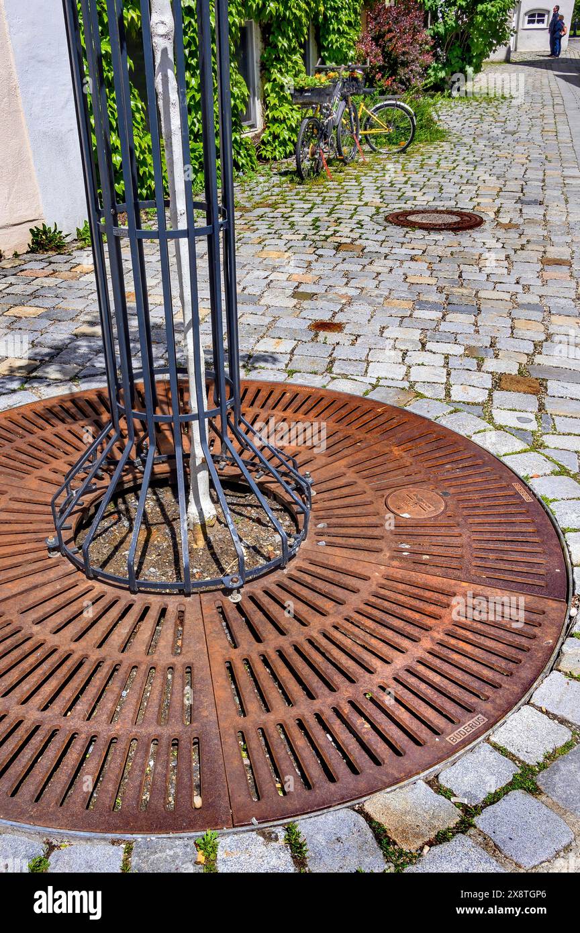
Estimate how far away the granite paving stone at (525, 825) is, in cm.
196.2
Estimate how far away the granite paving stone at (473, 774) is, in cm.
211.9
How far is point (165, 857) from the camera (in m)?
1.88
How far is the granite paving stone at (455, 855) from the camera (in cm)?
187.8
